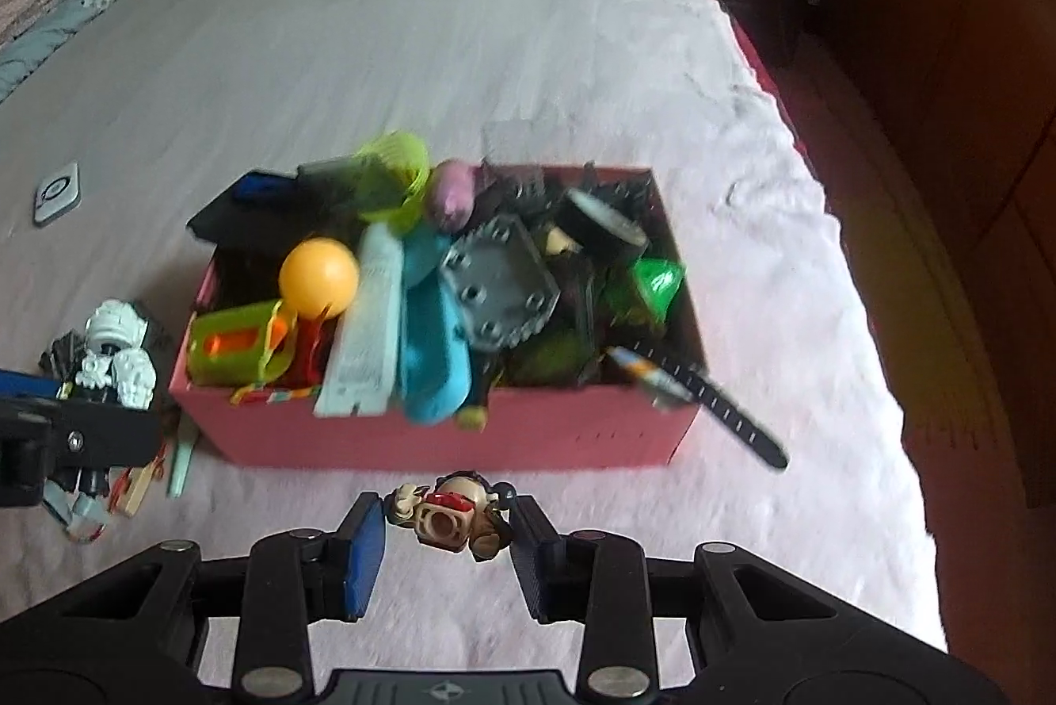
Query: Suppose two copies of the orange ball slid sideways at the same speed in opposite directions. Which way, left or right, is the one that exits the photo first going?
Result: left
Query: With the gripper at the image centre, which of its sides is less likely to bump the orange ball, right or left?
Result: right
